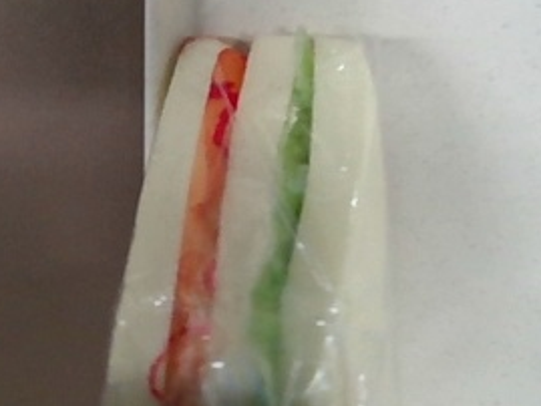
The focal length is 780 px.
Operator: Locate the sandwich and estimate the distance from the camera (centimeters). Answer 'absent' if you can't see it.
Robot: x=264, y=224, 15.5 cm
